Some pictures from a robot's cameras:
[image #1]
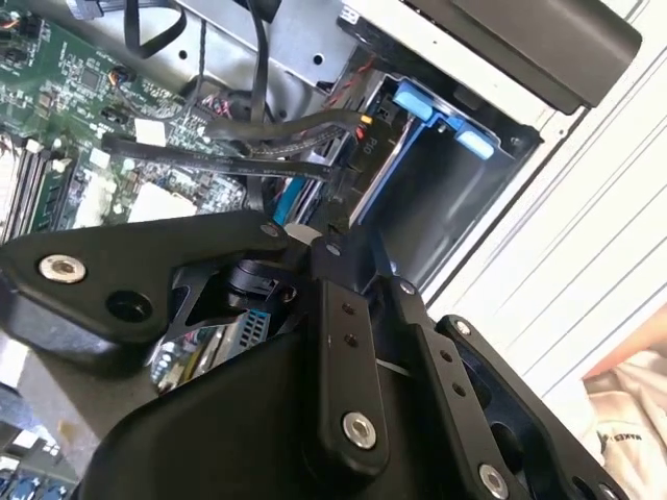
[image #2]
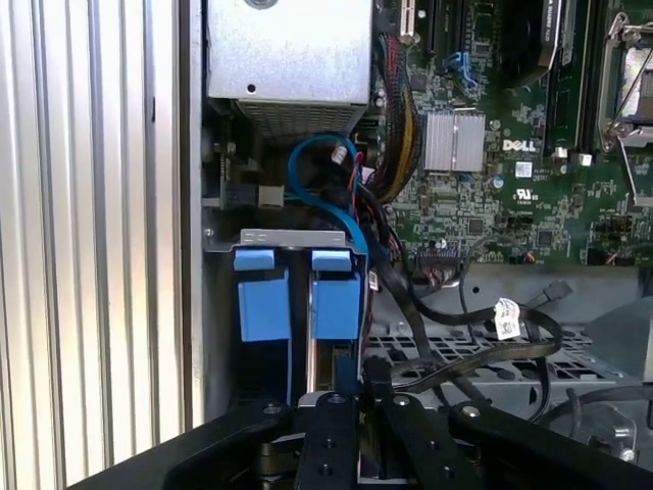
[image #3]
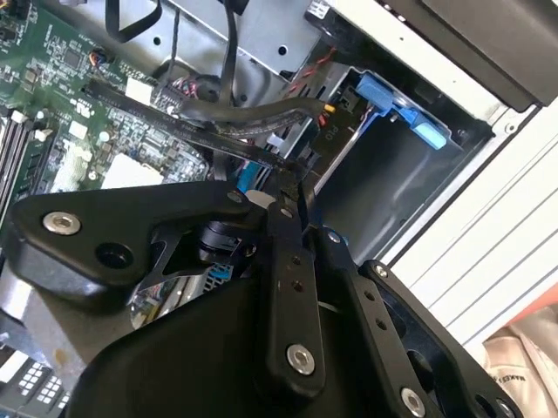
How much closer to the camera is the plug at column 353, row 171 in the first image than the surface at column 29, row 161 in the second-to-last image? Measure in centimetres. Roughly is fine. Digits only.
12

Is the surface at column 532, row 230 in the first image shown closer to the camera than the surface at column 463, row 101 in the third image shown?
no

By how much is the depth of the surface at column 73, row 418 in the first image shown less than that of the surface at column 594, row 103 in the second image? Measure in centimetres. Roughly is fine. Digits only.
23

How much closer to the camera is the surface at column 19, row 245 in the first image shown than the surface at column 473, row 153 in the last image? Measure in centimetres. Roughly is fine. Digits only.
9

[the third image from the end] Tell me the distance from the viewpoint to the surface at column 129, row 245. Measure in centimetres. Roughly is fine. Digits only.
8

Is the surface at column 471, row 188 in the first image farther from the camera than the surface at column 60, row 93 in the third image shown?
no

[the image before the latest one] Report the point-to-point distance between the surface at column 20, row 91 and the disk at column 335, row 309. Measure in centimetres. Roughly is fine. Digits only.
30

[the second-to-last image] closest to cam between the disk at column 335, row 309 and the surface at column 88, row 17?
disk at column 335, row 309

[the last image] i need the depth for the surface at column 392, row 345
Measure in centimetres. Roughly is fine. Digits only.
8

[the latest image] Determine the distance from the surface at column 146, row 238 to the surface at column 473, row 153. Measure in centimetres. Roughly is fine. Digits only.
14

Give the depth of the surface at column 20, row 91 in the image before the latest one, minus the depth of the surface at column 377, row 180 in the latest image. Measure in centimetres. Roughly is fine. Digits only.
7

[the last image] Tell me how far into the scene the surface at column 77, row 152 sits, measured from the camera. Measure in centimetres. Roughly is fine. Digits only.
30

